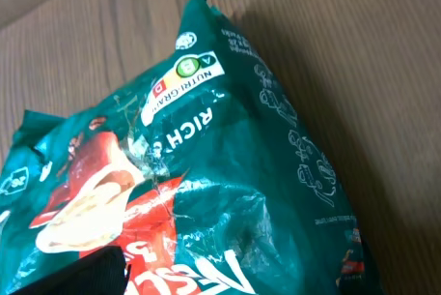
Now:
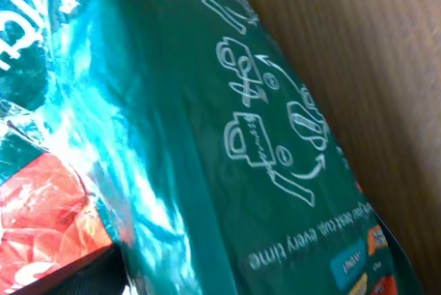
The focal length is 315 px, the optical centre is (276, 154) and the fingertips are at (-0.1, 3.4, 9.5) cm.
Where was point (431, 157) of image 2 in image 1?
[390, 179]
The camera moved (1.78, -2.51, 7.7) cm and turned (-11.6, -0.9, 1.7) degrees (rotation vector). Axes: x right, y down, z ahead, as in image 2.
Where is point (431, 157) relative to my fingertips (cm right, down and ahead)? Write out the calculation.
In image 1: (390, 179)
Lens distortion: small
With the camera's turn undone = (390, 179) rotated by (11.6, 0.9, -1.7) degrees = (396, 111)
Disparity in y = 111 - 157 = -46 px
Pixels from centre = 111 - 154 = -43 px
Depth = (focal length × move down - pixels from centre × move ahead) / disparity = (315 × (-2.51) - (-43) × 7.7) / (-46) = (-790.65 - (-331.1)) / (-46) = -459.55 / (-46) = 10.0 cm
Right of the camera = (x - centre x) × depth / focal length = (431 - 276) × 10.0 / 315 = 4.9 cm
Down from the camera = (y - centre y) × depth / focal length = (157 - 154) × 10.0 / 315 = 0.1 cm
From the fingertips = (right, down, depth) - fingertips = (4.9, 0.1, 10.0) - (-0.1, 3.4, 9.5) = (5.0, -3.3, 0.5) cm
Between the fingers? no
